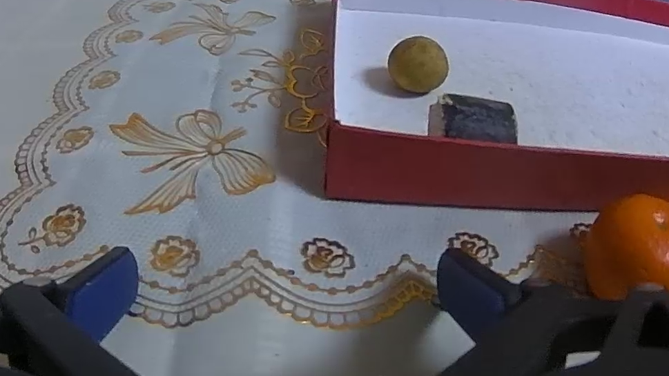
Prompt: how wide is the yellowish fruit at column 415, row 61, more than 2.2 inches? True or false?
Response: false

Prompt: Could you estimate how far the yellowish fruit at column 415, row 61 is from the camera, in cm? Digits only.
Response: 23.4

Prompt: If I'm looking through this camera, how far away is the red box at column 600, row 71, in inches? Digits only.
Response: 10.8

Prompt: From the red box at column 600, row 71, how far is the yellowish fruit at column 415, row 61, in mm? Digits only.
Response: 138

